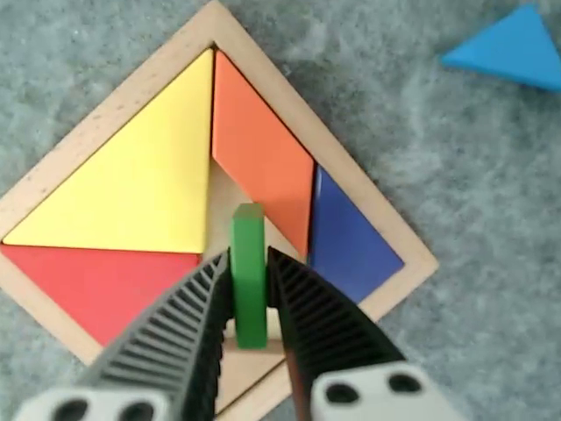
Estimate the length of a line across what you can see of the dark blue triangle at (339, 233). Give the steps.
Actual size ≈ 2.5 cm
Edge pixels: (309, 260), (362, 214)
Size in the image = √((362 − 309)² + (260 − 214)²) = 70 px
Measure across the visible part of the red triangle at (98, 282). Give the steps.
Actual size ≈ 3.3 cm
Edge pixels: (96, 339), (100, 250)
Size in the image = √((100 − 96)² + (339 − 250)²) = 89 px
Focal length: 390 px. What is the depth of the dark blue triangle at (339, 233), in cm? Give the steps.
Depth = focal length × actual size ÷ size in the image = 390 × 2.5 ÷ 70 = 13.9 cm
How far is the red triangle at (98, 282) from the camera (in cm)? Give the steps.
Depth = focal length × actual size ÷ size in the image = 390 × 3.3 ÷ 89 = 14.5 cm
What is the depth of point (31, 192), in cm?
13.3
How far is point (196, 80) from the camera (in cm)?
13.0
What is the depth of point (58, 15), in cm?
13.4
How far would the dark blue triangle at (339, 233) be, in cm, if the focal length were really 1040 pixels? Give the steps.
Depth = focal length × actual size ÷ size in the image = 1040 × 2.5 ÷ 70 = 37.1 cm
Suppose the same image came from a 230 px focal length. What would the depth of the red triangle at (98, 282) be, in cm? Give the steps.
Depth = focal length × actual size ÷ size in the image = 230 × 3.3 ÷ 89 = 8.5 cm
